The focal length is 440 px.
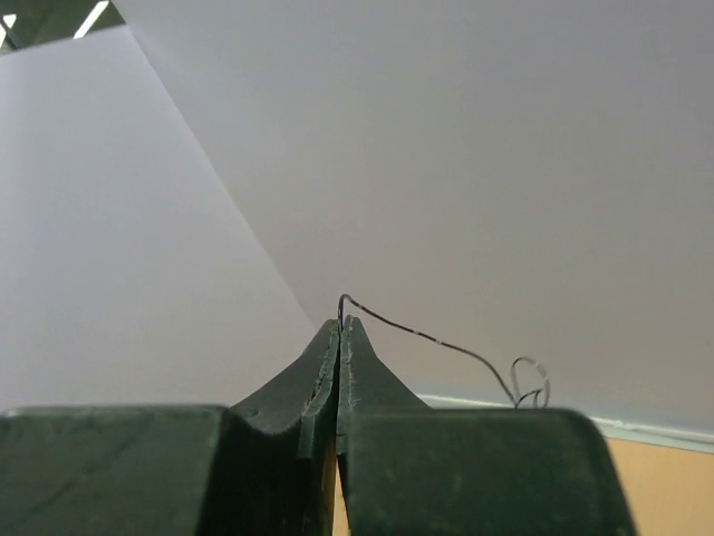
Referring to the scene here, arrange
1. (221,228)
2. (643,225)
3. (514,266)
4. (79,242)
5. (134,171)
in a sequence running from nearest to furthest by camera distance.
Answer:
(643,225) → (514,266) → (79,242) → (134,171) → (221,228)

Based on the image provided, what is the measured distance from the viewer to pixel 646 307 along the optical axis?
0.586 meters

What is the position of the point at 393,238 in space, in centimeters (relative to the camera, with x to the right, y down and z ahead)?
(5.8, -5.6, 75.4)

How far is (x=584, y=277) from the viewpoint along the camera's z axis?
0.608 meters

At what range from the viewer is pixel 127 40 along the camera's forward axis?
0.787 meters

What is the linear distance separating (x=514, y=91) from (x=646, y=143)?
0.153m

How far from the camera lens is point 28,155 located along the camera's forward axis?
26.32 inches

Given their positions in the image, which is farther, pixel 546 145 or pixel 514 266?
pixel 514 266

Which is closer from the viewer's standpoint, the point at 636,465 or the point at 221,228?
the point at 636,465

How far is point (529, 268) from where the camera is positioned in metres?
0.647

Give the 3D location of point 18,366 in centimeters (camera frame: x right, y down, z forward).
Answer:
(-50.4, 14.1, 64.4)

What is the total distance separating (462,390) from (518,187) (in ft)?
1.571

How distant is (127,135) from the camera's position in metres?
0.777

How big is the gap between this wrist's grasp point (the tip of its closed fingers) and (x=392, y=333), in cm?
77.3

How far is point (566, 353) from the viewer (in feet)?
2.309

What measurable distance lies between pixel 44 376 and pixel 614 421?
0.916 metres

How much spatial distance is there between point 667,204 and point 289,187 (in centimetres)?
58.1

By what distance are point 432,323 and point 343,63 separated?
47.5 centimetres

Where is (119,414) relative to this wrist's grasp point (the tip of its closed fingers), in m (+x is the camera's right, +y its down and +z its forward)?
(-0.013, -0.008, -0.115)

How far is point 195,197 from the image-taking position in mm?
868

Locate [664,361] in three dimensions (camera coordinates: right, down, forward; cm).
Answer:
(43.3, 12.8, 61.8)

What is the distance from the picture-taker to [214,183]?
0.901 m

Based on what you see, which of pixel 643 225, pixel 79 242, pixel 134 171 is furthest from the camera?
pixel 134 171

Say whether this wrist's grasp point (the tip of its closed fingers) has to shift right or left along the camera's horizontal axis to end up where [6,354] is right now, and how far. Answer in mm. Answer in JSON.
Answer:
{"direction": "left", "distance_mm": 510}

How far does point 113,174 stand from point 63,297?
223 mm

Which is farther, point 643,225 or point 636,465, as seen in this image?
point 636,465

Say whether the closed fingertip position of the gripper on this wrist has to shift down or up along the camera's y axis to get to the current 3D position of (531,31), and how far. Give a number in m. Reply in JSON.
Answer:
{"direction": "up", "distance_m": 0.275}
